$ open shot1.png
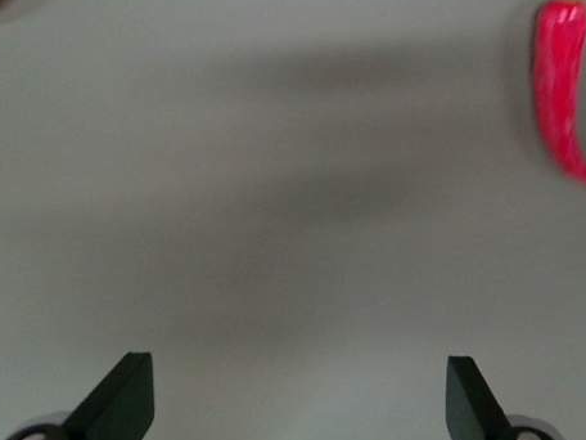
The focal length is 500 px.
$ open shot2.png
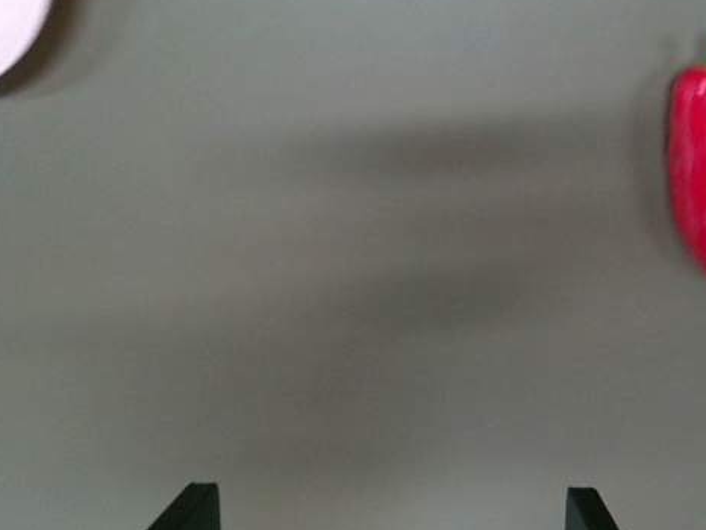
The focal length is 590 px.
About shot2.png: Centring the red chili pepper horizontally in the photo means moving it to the left.
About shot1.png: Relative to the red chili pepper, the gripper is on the left.
